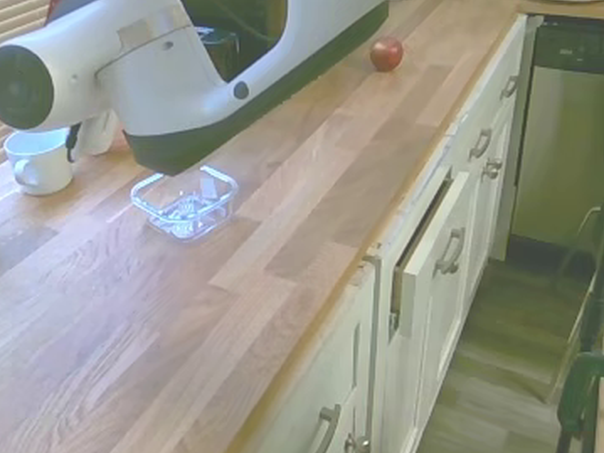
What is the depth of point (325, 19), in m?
0.459
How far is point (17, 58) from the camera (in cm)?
53.2
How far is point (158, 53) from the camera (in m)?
0.549
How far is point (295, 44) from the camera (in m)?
0.480
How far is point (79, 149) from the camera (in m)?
0.734
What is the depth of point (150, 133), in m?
0.560
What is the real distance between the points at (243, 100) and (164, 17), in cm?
10.0
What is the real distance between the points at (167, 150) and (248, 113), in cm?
7.9
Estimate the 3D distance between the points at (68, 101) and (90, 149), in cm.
19.2
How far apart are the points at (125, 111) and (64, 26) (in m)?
0.087
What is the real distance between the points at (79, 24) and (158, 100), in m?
0.089
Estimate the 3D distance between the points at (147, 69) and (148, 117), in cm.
3.9
